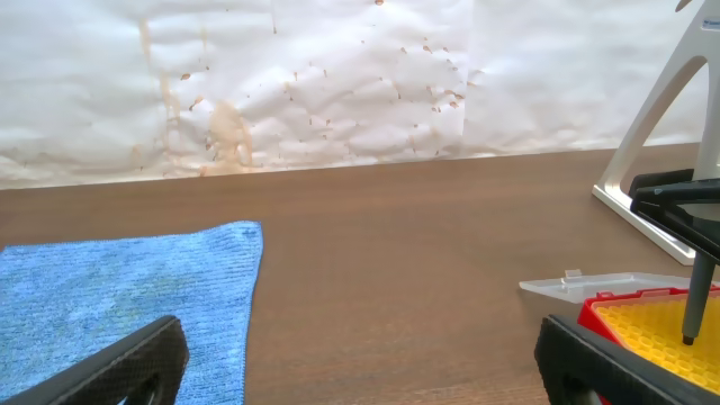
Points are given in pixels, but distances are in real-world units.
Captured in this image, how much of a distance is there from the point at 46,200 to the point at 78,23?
0.854 feet

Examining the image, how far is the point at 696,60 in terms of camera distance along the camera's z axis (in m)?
0.360

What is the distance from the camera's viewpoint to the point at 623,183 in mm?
541

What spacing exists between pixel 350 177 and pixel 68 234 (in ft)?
1.272

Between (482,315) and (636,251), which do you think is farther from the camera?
(636,251)

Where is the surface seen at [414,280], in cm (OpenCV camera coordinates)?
(6.3, 7.7, 37.0)

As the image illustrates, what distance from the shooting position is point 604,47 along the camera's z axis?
589mm

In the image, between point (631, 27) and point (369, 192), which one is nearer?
point (369, 192)

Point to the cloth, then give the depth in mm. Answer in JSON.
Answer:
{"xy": [125, 297], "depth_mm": 350}

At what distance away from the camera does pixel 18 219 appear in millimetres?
494

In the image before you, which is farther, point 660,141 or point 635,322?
point 660,141

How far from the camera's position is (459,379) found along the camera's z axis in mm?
272

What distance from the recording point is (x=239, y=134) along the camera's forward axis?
584 mm

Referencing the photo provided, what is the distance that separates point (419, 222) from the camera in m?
0.465

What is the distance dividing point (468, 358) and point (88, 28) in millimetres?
622

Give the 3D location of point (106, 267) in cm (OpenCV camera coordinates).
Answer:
(-26.8, 6.8, 39.3)

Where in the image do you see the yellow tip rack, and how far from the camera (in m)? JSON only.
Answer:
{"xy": [647, 324], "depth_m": 0.243}

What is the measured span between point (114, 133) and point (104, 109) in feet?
0.121

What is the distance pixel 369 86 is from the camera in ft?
1.879
